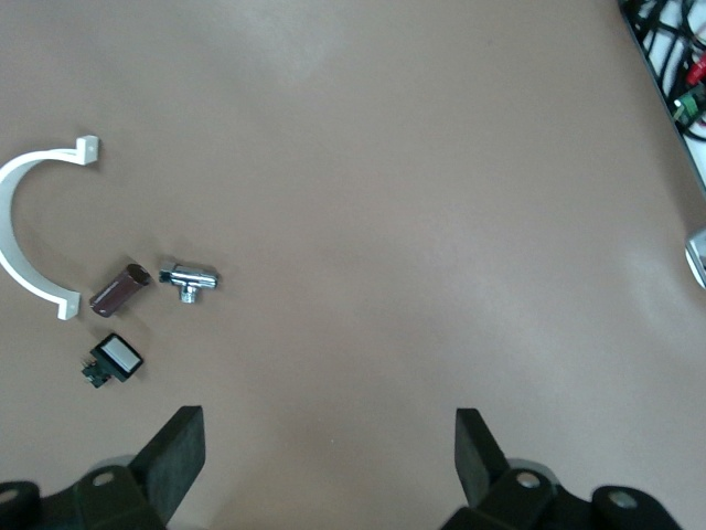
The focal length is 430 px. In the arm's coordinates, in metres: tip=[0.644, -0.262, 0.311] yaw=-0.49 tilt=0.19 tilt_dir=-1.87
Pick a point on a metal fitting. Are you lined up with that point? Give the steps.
Metal fitting: pixel (192, 278)
Where the gripper would land: (335, 248)
Offset right in the image ≈ -0.154 m
Offset up in the image ≈ -0.024 m
Image right, in the arm's axes = (cos(yaw), sin(yaw)) = (cos(-0.49), sin(-0.49)) = (0.882, -0.471)
Image up, in the arm's axes = (-sin(yaw), cos(yaw)) = (0.471, 0.882)
Move = offset right × image right + offset up × image up = -0.154 × (0.882, -0.471) + (-0.024) × (0.471, 0.882) = (-0.147, 0.051) m
New position = tip + move = (0.644, -0.262) + (-0.147, 0.051) = (0.497, -0.211) m
Distance to move = √((-0.147)² + 0.051²) = 0.156 m
Lined up (within 0.02 m)? 0.156 ≥ 0.02, so no
